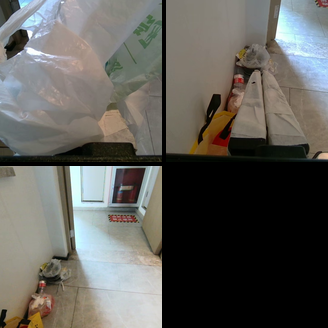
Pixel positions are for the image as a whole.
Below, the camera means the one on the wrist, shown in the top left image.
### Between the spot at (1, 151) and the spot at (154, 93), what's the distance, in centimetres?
roughly 92.0 centimetres

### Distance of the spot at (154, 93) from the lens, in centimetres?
roughly 93.8 centimetres

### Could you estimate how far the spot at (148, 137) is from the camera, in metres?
roughly 0.750 metres

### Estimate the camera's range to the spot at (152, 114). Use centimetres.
roughly 83.6 centimetres

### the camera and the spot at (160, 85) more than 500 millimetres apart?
yes

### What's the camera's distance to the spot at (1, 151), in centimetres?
roughly 69.1 centimetres

